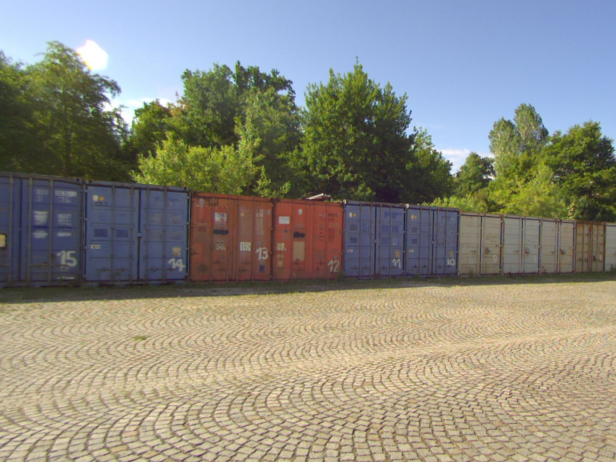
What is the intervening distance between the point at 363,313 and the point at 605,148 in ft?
161

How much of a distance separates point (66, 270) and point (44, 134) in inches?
919

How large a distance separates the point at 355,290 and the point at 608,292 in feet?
25.3

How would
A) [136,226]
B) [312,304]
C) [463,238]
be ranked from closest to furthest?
[312,304], [136,226], [463,238]

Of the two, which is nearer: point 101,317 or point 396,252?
point 101,317

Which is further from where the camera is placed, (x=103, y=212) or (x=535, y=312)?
(x=103, y=212)

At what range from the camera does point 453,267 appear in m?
17.4

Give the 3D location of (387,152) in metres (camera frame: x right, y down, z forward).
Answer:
(6.36, -6.02, 36.28)

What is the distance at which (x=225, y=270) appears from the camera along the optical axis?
544 inches

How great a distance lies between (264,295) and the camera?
10.8 metres

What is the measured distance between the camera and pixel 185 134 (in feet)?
100

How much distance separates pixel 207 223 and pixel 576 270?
16798 millimetres

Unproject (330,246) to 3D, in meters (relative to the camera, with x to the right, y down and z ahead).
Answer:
(0.77, 0.51, 15.22)

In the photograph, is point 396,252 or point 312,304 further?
point 396,252

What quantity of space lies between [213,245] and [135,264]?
6.82 feet

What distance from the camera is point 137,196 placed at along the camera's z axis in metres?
12.8

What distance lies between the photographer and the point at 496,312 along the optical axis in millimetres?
9180

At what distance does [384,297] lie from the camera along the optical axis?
35.7ft

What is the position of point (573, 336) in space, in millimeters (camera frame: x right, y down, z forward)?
(4285, 1635, 6912)

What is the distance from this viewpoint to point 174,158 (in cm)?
1840

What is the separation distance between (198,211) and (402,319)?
741 cm

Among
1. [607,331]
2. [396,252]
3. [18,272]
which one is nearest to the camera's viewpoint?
[607,331]

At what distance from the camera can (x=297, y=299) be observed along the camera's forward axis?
34.0ft
